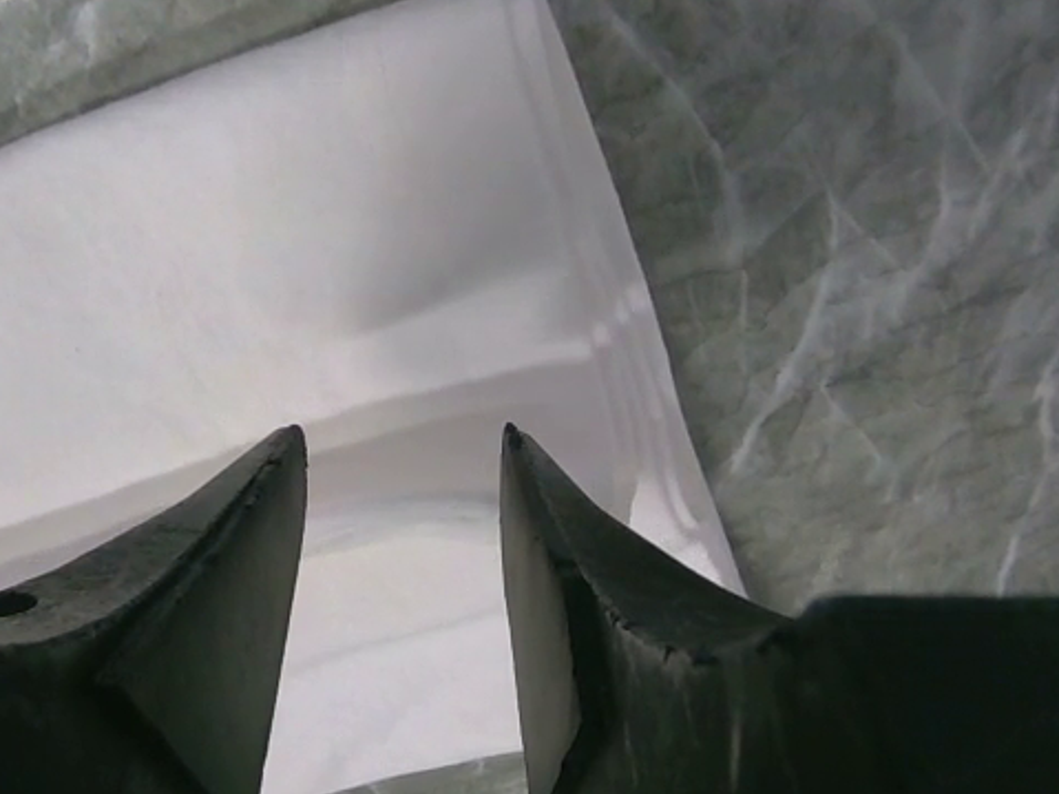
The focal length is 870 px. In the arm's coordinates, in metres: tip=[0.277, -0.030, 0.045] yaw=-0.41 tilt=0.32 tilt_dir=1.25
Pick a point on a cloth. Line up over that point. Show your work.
Cloth: at (352, 231)
Spot straight below the gripper: (411, 343)
Gap right in the picture ≈ -0.011 m
Gap up in the picture ≈ 0.025 m
Picture right, in the arm's axes = (cos(yaw), sin(yaw)) = (cos(-0.41), sin(-0.41)) = (0.917, -0.399)
Picture up, in the arm's axes = (-sin(yaw), cos(yaw)) = (0.399, 0.917)
Move = gap right × picture right + gap up × picture up = -0.011 × (0.917, -0.399) + 0.025 × (0.399, 0.917) = (0.000, 0.027) m
Target = tip + move = (0.277, -0.030) + (0.000, 0.027) = (0.277, -0.003) m
Length of the move = √(0.000² + 0.027²) = 0.027 m
Lined up before the move (within 0.02 m)? 0.027 ≥ 0.02, so no
